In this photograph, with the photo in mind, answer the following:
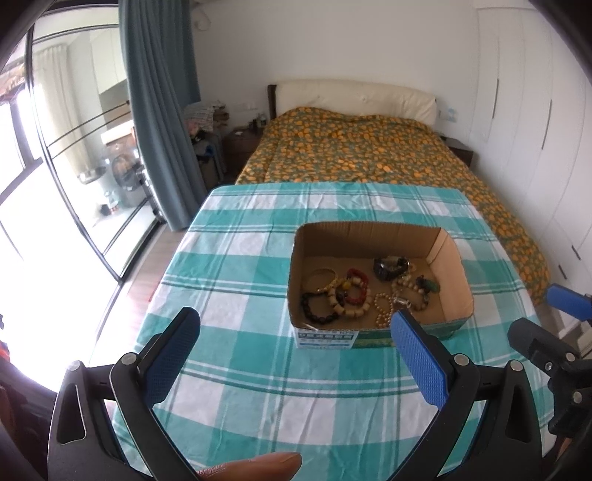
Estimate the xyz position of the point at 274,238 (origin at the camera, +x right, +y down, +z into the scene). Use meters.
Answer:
(-0.045, -0.017, 0.527)

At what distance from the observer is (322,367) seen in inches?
12.31

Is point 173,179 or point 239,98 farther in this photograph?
point 239,98

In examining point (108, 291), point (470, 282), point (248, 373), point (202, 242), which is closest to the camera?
point (248, 373)

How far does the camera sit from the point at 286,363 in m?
0.321

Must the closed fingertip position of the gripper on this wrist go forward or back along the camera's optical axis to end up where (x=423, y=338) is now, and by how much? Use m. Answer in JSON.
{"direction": "back", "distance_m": 0.052}

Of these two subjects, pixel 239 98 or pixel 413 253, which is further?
pixel 239 98

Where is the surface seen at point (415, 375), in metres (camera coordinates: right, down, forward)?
(0.051, 0.055, 0.074)

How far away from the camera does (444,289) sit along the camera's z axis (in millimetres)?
359

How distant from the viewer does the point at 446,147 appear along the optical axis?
1671 millimetres

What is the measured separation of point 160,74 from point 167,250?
1407 millimetres

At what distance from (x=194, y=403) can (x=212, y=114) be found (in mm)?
2291

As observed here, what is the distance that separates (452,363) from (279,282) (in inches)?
15.20

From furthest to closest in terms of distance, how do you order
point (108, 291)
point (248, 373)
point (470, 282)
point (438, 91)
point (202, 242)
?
1. point (438, 91)
2. point (108, 291)
3. point (202, 242)
4. point (470, 282)
5. point (248, 373)

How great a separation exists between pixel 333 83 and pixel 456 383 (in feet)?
7.673

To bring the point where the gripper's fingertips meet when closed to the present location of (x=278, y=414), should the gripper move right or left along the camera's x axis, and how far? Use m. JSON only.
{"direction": "left", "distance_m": 0.022}

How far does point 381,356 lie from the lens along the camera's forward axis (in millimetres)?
315

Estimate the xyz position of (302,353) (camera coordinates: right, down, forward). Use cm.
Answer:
(1.3, 17.1, 33.1)

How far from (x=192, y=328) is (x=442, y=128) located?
2.923 m

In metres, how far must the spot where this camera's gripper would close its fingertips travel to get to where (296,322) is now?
0.187

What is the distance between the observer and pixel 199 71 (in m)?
1.782

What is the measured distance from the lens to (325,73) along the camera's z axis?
1.768 metres

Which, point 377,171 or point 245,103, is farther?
point 245,103

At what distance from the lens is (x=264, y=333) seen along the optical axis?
1.185 feet

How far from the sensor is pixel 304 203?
62.1cm

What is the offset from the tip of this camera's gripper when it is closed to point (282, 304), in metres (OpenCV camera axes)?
(-0.022, 0.072, 0.270)

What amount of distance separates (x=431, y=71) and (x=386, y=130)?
1.029 m
